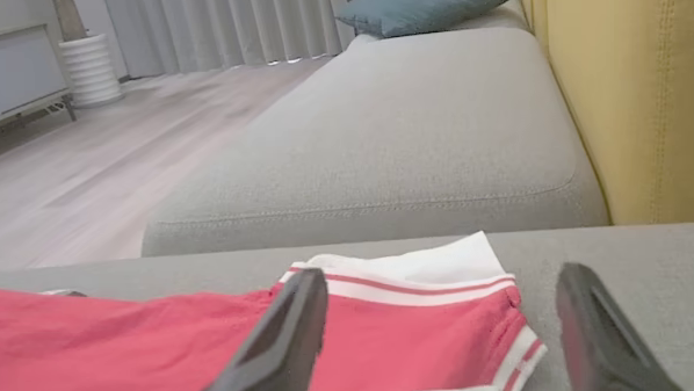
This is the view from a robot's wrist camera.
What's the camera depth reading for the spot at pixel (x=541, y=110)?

81.1 cm

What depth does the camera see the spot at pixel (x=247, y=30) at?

405.4 cm

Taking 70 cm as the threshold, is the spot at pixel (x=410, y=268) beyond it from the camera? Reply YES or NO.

NO

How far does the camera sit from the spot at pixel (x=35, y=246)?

167.4 cm

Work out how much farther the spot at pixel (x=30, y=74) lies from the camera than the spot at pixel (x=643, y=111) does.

253.6 cm

